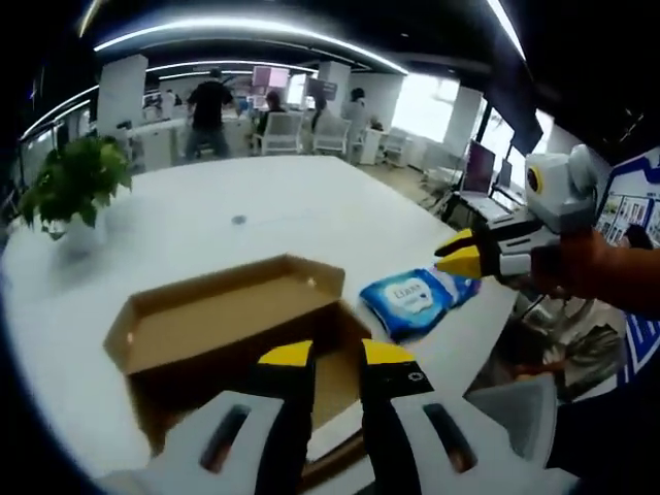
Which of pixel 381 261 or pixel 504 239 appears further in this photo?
pixel 381 261

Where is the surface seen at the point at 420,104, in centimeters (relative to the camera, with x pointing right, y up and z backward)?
(193.3, 332.4, -409.1)

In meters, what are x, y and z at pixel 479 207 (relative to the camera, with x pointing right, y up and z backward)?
(0.570, 0.153, -0.741)

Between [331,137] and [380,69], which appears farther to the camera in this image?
[380,69]

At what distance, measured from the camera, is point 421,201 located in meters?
3.06

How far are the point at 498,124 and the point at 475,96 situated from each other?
0.82 m

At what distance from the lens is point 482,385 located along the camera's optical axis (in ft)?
2.03

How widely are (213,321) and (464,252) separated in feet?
0.98

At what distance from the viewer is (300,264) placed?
36.3 centimetres

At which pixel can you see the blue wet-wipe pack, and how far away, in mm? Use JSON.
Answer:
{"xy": [418, 299], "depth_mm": 377}

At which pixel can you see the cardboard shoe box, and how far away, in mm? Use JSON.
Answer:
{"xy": [232, 330], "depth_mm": 216}

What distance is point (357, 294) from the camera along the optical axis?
41.0 centimetres

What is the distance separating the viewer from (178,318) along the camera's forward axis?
0.781 ft

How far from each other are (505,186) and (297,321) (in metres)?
1.96

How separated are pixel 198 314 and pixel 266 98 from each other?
2.81 meters

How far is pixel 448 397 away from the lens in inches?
2.00

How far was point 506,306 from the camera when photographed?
17.92 inches

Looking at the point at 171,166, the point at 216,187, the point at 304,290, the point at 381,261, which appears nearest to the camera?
the point at 304,290

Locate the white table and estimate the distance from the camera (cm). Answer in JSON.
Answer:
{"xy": [186, 232], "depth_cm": 44.0}

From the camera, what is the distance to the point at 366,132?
12.157 ft
